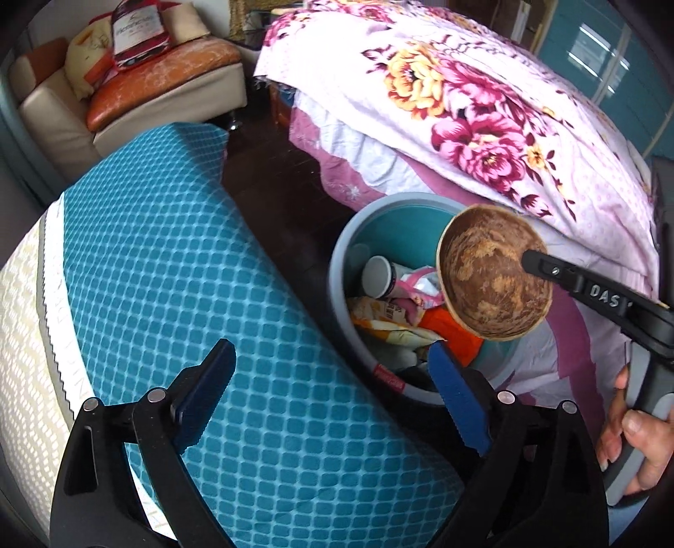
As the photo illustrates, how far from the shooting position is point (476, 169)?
0.243 meters

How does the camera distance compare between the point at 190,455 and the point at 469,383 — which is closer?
the point at 469,383

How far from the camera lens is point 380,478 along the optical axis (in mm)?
121

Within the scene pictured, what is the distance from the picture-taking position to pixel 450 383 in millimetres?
87

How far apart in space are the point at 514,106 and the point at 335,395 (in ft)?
1.129

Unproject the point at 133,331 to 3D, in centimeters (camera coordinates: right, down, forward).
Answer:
(-14.6, 4.2, 14.8)

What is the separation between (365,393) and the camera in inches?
5.87

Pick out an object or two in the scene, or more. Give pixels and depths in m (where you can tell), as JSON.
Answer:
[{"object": "brown coconut-shell bowl", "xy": [485, 278], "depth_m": 0.184}, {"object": "teal checked cushion", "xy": [169, 253], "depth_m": 0.176}, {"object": "cream sofa", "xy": [127, 97]}, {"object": "paper cup", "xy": [377, 278], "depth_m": 0.348}, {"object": "pink wrapper", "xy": [417, 283], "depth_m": 0.308}, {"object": "flowered pink quilt", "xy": [485, 106], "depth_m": 0.220}]

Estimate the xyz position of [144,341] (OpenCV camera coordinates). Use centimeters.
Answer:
(-13.3, 4.8, 14.6)

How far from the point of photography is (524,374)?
12.40 inches

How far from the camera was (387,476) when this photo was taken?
0.121 metres

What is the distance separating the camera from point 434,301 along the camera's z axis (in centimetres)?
29.7

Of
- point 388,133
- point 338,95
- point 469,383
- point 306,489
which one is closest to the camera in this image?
point 469,383

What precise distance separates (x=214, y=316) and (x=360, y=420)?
0.114m

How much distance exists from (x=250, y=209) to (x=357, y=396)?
2.821ft

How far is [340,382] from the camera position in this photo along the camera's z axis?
0.147m

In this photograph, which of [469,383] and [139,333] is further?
[139,333]

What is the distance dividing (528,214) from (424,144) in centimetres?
15.2
